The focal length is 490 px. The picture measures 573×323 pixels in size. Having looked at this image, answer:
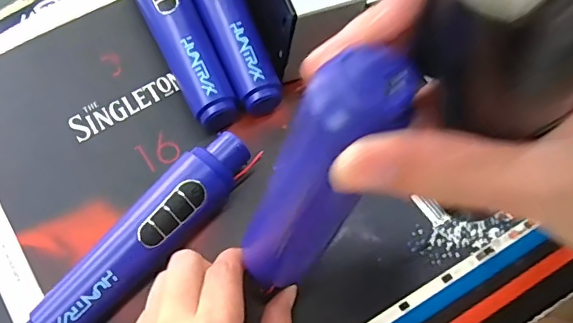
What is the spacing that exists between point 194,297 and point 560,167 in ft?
0.544

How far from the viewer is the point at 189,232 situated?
0.978 ft

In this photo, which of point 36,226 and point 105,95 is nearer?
point 36,226

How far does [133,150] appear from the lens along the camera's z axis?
0.344m

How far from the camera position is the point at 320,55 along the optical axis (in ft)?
0.557

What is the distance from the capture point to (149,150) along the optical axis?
13.59 inches

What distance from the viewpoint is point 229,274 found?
0.837ft

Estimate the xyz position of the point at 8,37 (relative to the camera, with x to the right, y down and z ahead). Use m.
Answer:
(-0.223, -0.099, 0.367)

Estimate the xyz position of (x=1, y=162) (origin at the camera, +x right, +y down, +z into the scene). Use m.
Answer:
(-0.207, 0.000, 0.327)

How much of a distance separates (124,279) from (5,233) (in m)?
0.102

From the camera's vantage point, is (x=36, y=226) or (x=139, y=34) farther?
(x=139, y=34)

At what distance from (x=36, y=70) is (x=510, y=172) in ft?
1.105

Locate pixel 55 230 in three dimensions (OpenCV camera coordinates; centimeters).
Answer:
(-15.9, 4.7, 31.4)

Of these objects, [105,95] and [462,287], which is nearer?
[462,287]

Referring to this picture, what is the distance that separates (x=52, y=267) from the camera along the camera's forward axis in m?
0.304

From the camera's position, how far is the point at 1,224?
0.310 meters

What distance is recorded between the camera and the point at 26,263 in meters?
0.303

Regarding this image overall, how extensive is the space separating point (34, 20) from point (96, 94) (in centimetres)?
8.8

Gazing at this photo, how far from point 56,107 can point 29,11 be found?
0.094 metres

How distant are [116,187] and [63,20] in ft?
0.498

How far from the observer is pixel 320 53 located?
0.170 meters
